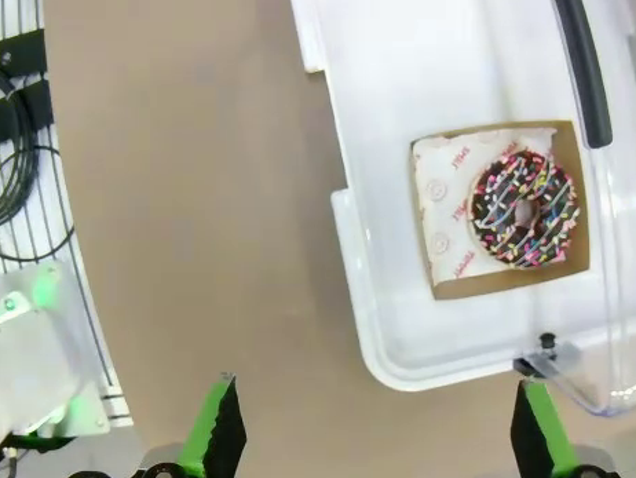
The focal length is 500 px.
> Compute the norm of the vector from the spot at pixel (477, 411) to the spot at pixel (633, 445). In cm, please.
~139.3 cm
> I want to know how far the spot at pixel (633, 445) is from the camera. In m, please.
It's 1.345 m away.
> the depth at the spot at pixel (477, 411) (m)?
Around 0.435 m.
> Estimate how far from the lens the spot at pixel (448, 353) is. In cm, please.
About 41.7 cm.
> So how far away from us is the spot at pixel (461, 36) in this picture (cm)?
The camera is 39.2 cm from the spot at pixel (461, 36).
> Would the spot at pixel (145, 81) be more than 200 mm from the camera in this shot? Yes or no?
yes
